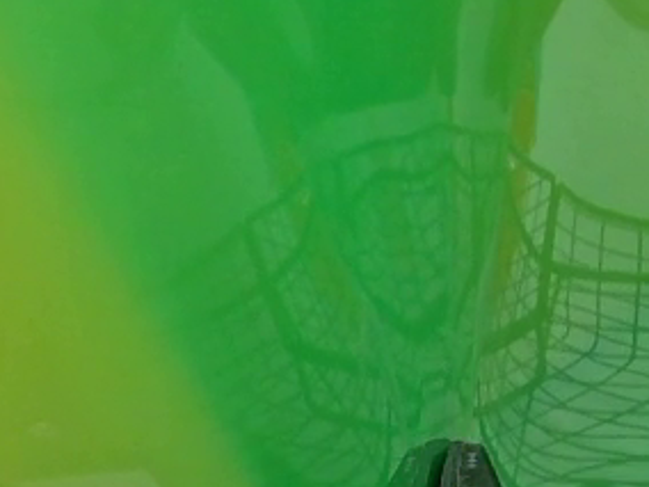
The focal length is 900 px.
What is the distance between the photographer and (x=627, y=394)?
19.3 centimetres

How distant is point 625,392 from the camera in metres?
0.19

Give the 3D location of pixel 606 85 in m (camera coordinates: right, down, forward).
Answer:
(0.046, -0.026, 0.147)

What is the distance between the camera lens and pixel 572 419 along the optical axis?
0.20 meters

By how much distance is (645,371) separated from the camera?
18.9cm

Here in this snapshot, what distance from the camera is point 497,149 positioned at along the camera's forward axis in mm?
157

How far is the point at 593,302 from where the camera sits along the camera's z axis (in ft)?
0.58

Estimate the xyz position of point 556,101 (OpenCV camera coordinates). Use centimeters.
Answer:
(3.9, -2.4, 15.0)

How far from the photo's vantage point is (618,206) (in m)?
0.16

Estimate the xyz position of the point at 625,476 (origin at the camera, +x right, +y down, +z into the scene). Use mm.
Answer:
(74, 57, 210)

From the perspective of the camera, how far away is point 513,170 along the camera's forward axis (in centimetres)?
15.9

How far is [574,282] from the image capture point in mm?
174
